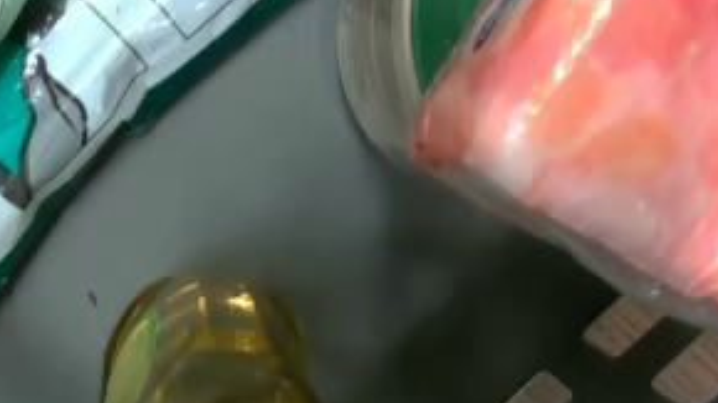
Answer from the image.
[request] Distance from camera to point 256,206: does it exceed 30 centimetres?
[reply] No.
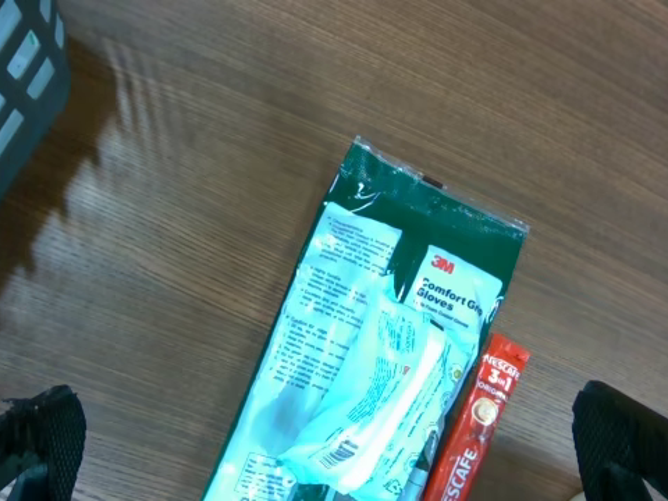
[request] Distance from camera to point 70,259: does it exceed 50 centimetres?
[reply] No.
